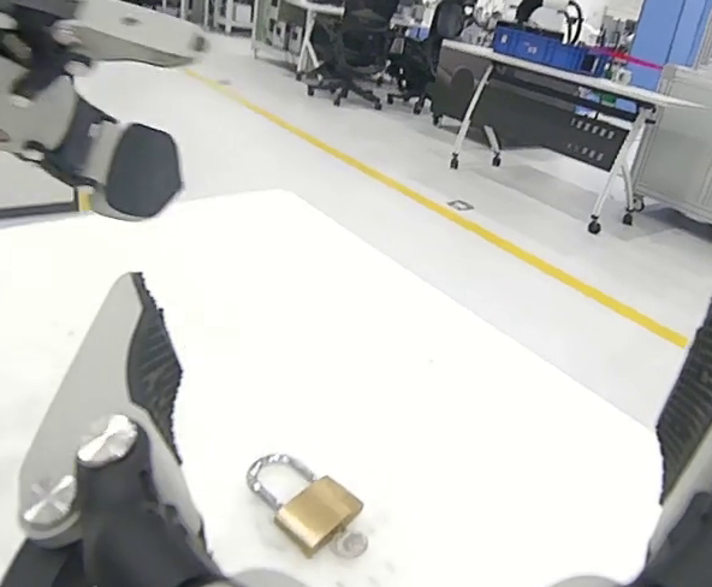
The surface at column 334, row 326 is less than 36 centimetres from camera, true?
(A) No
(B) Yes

(A)

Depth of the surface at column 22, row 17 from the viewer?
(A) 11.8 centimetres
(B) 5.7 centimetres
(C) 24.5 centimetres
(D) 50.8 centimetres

(C)

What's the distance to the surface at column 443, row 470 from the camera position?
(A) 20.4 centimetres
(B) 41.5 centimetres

(B)

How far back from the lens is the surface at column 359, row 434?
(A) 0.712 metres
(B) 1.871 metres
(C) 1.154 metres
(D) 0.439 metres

(D)

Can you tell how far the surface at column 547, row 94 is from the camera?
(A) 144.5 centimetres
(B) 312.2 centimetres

(B)

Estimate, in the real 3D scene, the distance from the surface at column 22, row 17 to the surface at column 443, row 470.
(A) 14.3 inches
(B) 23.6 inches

(A)

